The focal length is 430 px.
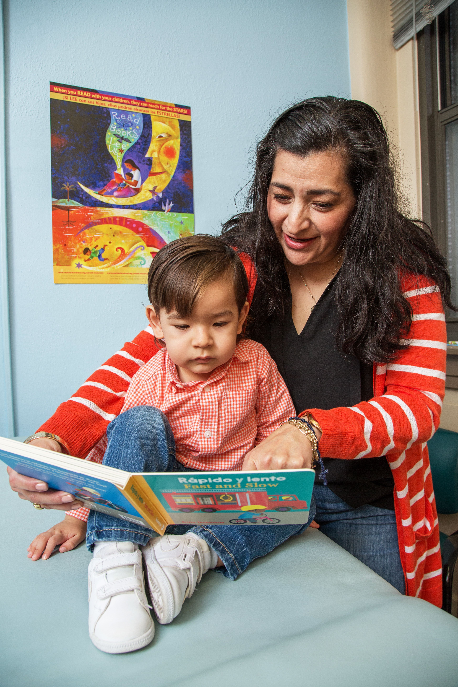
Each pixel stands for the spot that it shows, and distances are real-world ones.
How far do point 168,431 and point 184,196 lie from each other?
1350 mm

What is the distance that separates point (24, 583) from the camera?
76cm

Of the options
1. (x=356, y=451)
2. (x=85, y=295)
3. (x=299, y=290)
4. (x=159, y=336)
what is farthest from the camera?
(x=85, y=295)

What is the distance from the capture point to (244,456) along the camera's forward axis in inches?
37.9

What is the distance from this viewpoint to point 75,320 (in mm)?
1742

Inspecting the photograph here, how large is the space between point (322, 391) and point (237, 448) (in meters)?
0.26

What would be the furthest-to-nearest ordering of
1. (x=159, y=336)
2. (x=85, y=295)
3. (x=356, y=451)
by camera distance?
1. (x=85, y=295)
2. (x=159, y=336)
3. (x=356, y=451)

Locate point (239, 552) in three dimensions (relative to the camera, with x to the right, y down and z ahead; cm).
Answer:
(2, 38, 79)

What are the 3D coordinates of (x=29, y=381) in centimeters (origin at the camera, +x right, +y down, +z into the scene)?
(-78, 15, 169)

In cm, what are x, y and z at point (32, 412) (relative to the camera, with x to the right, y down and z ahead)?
(-78, 27, 170)

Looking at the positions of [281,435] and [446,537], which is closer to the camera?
[281,435]

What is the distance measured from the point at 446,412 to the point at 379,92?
1611 mm

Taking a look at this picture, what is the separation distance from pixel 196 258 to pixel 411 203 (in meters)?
1.20

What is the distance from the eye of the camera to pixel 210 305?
34.6 inches

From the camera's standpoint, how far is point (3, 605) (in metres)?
0.70

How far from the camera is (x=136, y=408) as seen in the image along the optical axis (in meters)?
0.83

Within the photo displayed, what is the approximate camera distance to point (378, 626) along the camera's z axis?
25.0 inches

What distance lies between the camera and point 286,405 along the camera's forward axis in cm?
104

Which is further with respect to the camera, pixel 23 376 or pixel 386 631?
pixel 23 376

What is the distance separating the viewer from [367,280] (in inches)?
39.4

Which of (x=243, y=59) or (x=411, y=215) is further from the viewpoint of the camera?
(x=243, y=59)

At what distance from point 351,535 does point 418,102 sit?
2054 mm

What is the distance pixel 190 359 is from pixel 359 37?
211 cm
